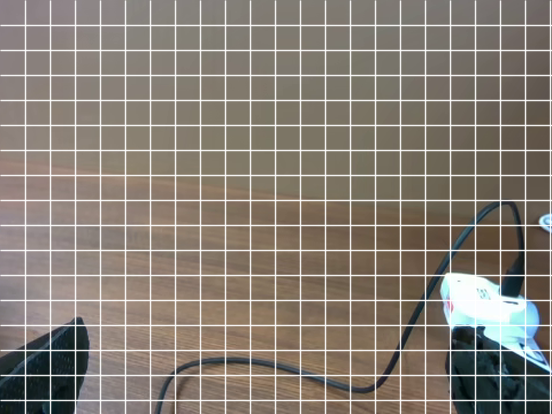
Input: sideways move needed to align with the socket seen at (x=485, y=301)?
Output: 18 cm to the right
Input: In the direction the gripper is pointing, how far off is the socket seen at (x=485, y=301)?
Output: 18 cm
